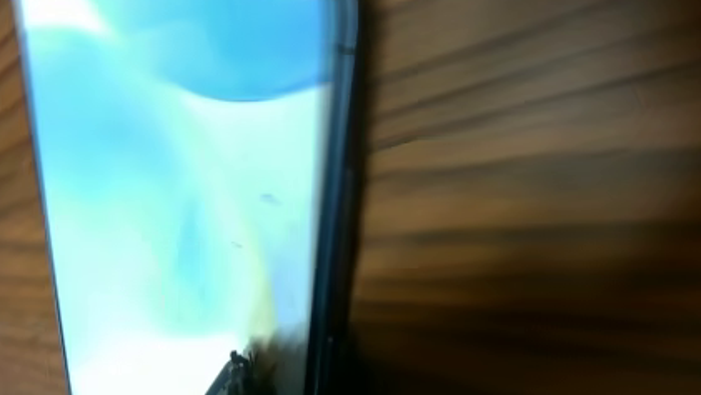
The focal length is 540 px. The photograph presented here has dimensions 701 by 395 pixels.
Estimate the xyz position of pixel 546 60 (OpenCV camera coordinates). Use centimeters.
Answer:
(2.3, -1.6, 6.7)

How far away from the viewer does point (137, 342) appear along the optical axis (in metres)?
0.118

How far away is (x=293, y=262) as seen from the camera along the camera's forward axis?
0.290 feet

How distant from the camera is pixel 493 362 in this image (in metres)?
0.082

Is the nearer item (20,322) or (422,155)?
(422,155)

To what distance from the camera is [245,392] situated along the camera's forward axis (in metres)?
0.084

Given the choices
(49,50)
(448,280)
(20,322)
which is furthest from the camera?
(20,322)

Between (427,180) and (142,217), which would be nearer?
(427,180)

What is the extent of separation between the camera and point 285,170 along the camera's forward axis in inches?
3.29

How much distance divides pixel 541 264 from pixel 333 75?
0.038 m

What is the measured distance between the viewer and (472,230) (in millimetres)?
78

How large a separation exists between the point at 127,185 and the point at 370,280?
52 mm

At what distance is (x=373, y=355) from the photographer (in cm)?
9.3

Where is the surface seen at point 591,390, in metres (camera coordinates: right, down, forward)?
(0.033, 0.026, 0.077)

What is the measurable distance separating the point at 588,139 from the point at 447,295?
0.100 ft

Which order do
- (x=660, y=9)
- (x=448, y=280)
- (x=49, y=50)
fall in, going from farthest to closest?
(x=49, y=50) → (x=448, y=280) → (x=660, y=9)

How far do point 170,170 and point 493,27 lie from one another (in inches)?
2.37

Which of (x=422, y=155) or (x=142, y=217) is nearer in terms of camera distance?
(x=422, y=155)

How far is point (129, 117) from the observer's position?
9.7cm

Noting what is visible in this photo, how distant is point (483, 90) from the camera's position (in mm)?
71

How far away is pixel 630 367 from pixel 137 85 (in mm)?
88

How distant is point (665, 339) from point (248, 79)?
0.216 ft

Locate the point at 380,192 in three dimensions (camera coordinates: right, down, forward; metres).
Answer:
(0.004, -0.001, 0.083)
